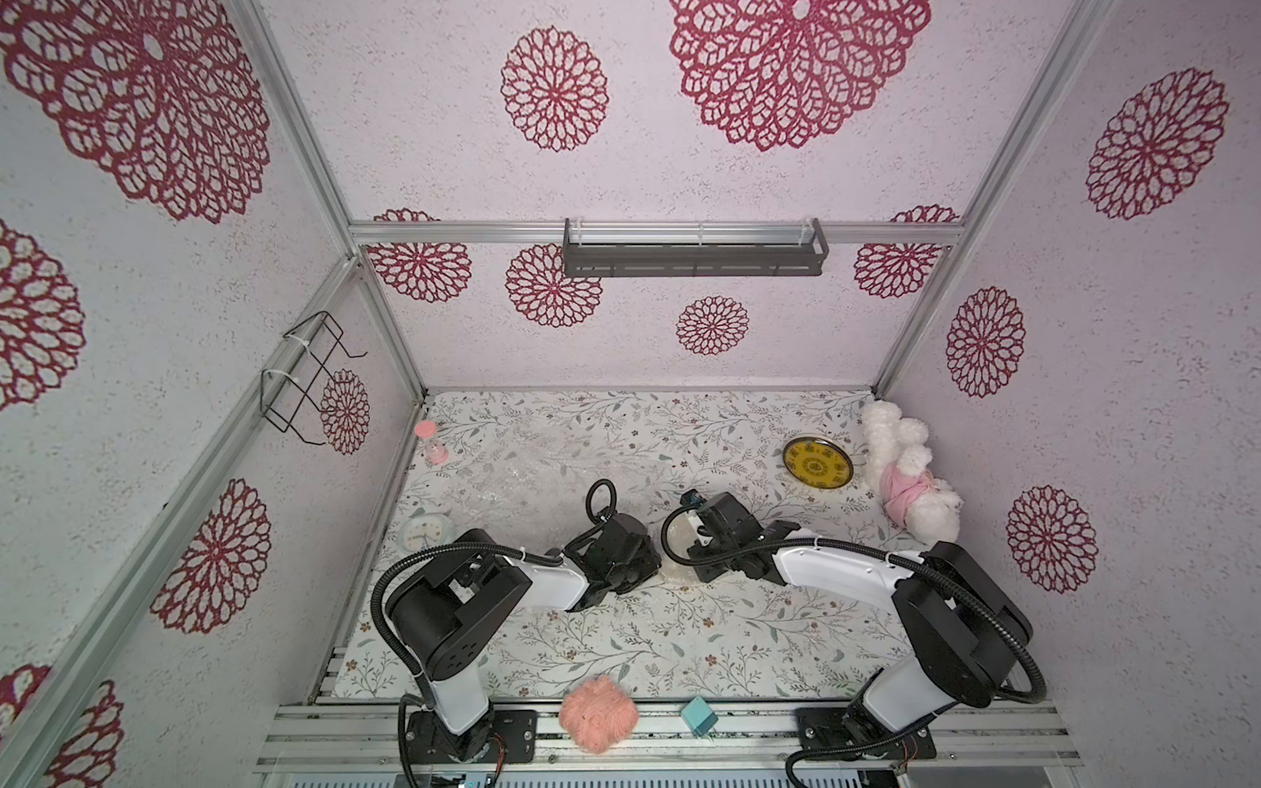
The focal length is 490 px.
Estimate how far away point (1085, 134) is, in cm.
72.4
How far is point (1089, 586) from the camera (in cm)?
73.3
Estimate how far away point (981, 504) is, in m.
0.945
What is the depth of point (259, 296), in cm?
74.1
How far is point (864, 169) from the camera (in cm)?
87.7
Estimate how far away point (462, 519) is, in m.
0.967
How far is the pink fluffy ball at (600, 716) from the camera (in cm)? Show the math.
Edge pixels: (561, 716), (638, 716)
Actual size ≈ 11.7 cm
Apparent size = 638 - 561 = 77 px
Distance from the camera = focal length × actual size / apparent size = 490 × 11.7 / 77 = 74.5 cm
